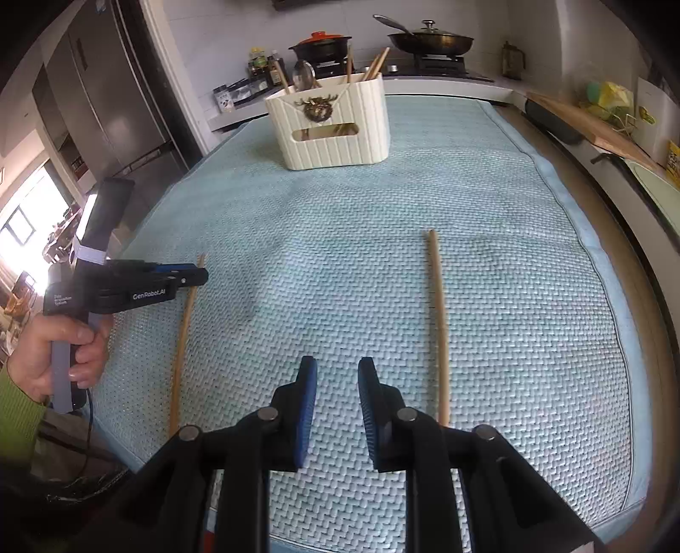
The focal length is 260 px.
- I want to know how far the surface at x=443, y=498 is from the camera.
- About 4.3cm.
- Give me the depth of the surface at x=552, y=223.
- About 21.6cm.
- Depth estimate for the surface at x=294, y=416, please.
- About 7.8cm.
